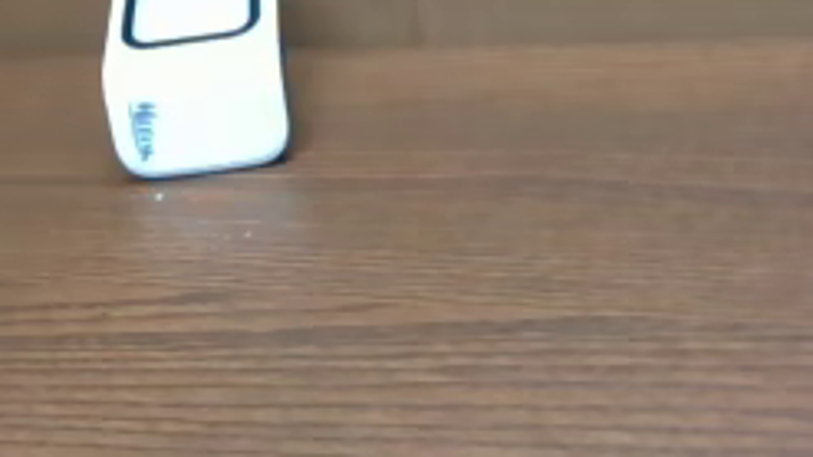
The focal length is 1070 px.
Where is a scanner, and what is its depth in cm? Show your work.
Location: (199, 60)
Opposite edges: (103, 64), (280, 47)
Span in pixels = sqrt((280 - 103)^2 + (64 - 47)^2) = 178 px
Actual span: about 8.9 cm
Distance from the camera = focal length * actual span / span in pixels = 1070 * 8.9 / 178 = 53.5 cm
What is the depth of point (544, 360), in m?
0.379
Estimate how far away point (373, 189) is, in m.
0.505
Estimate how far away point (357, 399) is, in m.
0.376
